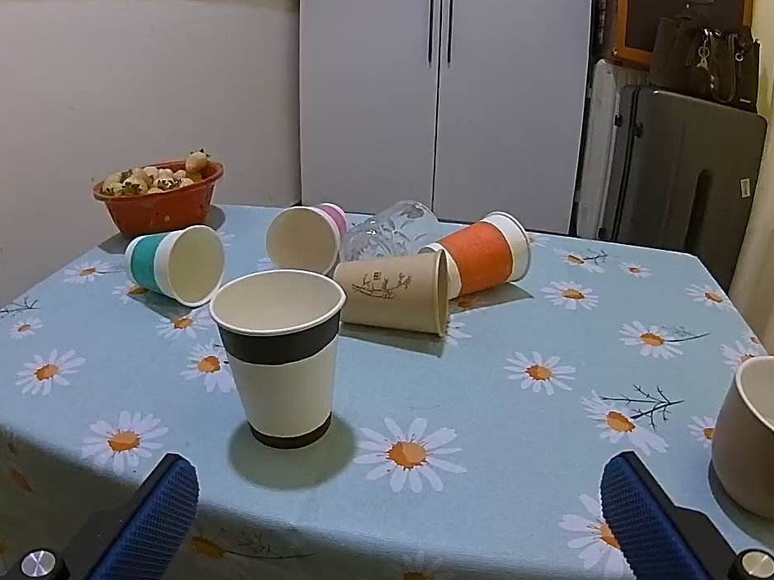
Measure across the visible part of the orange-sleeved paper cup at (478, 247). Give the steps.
Real span ≈ 6.2 cm
Opposite edges: (468, 226), (498, 284)
Span in pixels = sqrt((498 - 468)^2 + (284 - 226)^2) = 65 px
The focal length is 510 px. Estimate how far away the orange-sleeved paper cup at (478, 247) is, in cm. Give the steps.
Depth = focal length * real span / span in pixels = 510 * 6.2 / 65 = 48.6 cm
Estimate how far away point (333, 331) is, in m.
0.27
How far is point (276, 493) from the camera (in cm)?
26.7
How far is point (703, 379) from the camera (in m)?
0.36
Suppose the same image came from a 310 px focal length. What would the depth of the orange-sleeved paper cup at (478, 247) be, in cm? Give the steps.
Depth = focal length * real span / span in pixels = 310 * 6.2 / 65 = 29.6 cm
